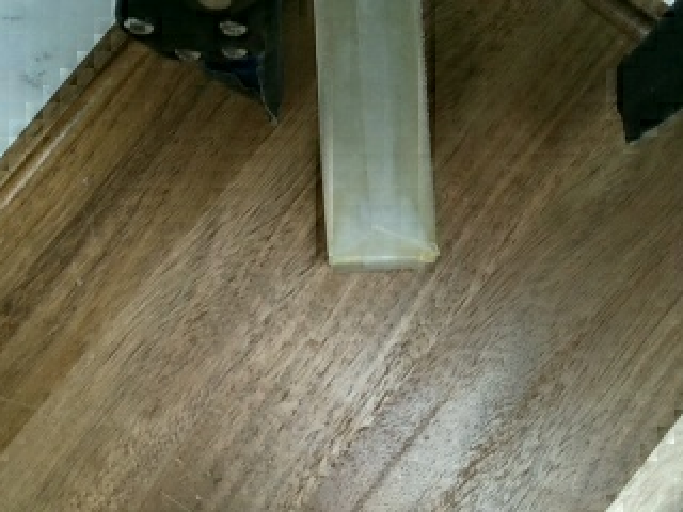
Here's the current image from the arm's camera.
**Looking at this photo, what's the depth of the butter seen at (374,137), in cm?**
That's 19.6 centimetres.

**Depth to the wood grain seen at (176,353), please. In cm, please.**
Looks like 21.9 centimetres.

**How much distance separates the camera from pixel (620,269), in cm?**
Around 21.9 centimetres.

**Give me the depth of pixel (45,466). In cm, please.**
Maybe 21.6 centimetres.

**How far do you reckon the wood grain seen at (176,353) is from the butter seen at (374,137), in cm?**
About 9.7 centimetres apart.

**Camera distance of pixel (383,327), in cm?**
21.9 centimetres, roughly.

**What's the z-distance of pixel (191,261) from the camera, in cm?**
22.1 centimetres from the camera.

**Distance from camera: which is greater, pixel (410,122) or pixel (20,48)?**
Pixel (20,48), I'd say.

